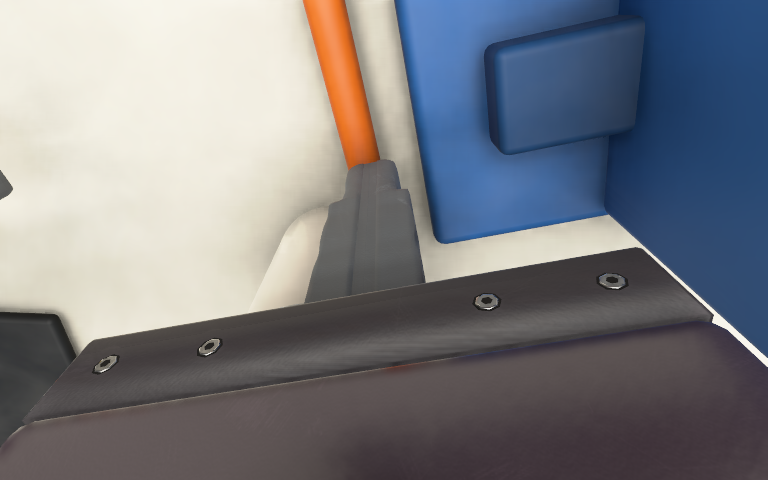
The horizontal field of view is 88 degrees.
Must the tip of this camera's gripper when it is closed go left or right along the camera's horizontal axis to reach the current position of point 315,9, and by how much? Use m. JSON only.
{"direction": "left", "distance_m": 0.022}

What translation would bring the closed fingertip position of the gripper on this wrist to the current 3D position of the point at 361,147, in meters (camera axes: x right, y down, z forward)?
(-0.006, -0.016, -0.009)

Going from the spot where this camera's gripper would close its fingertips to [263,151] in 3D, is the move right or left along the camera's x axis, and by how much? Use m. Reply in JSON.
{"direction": "left", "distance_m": 0.054}

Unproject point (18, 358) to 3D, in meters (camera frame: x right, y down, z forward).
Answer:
(-0.224, 0.073, 0.247)

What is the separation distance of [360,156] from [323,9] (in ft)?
0.188

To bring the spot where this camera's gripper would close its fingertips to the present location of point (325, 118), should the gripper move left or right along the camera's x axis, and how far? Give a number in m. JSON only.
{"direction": "left", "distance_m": 0.023}

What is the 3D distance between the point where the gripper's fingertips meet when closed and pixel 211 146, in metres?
0.081

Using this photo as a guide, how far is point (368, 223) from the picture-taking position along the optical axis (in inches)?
5.02

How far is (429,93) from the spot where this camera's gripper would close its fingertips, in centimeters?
4.6

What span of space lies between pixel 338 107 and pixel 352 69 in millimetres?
16

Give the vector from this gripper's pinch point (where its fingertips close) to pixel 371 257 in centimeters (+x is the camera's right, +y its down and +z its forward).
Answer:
(0.0, 2.9, -7.4)

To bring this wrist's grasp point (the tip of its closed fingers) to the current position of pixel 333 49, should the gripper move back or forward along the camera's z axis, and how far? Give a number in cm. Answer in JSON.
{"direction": "back", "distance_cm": 2.9}

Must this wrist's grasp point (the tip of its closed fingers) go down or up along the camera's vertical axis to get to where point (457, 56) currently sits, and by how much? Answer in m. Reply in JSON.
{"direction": "up", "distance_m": 0.048}

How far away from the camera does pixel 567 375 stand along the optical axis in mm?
52

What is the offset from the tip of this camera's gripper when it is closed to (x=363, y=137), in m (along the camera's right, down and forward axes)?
(-0.005, -0.020, -0.011)

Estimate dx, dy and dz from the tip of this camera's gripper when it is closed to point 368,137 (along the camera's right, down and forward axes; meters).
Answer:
(-0.003, -0.020, -0.009)

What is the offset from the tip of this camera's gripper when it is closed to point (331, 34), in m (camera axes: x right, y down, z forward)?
(-0.016, -0.054, -0.031)

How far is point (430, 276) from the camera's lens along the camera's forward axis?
0.229 m

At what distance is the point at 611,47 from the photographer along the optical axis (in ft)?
0.452
